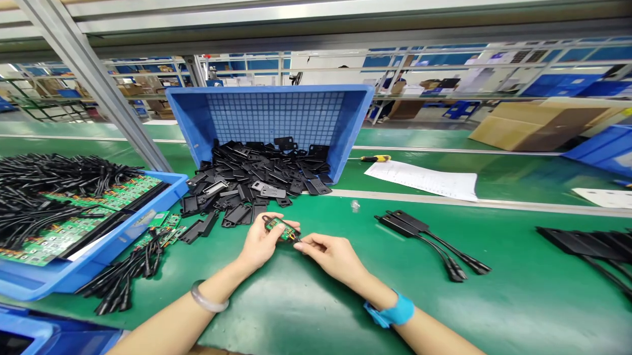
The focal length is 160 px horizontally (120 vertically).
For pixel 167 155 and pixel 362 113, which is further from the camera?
pixel 167 155

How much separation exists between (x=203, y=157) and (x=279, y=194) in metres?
0.327

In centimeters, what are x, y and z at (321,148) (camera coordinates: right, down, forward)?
(1.4, -14.6, 64.6)

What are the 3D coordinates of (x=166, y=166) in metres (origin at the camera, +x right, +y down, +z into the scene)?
(-0.476, -0.047, 0.404)

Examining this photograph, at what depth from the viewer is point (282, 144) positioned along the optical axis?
613 millimetres

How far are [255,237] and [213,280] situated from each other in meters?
0.099

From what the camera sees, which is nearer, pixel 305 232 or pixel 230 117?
pixel 305 232

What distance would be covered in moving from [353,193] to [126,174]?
0.683m

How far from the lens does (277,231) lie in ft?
0.932

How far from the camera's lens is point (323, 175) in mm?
602

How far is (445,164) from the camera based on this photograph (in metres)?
1.289

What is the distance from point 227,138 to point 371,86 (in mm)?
483

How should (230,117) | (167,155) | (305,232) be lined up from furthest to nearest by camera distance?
(167,155), (230,117), (305,232)

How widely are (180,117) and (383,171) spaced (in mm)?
731

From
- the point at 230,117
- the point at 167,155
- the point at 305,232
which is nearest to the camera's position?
the point at 305,232

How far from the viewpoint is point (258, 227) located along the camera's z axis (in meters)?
0.277

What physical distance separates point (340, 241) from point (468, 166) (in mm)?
1245

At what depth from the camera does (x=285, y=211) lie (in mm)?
426

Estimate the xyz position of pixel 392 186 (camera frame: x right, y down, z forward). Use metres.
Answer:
(0.241, 0.042, 0.636)

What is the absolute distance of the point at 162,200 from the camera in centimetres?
31.3

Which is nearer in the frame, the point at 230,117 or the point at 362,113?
the point at 362,113

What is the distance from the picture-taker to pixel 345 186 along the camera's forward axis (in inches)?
23.43

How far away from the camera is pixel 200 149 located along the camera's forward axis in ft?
1.490
